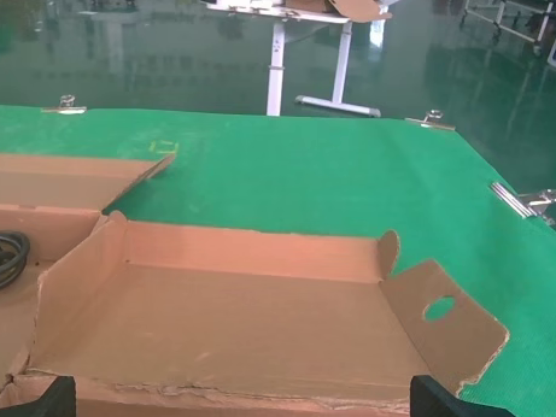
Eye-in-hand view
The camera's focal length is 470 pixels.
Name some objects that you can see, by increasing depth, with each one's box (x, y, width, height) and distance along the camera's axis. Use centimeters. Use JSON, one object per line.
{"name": "metal binder clip", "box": [406, 110, 50, 20], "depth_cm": 74.8}
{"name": "metal binder clip", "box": [42, 94, 45, 20], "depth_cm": 76.5}

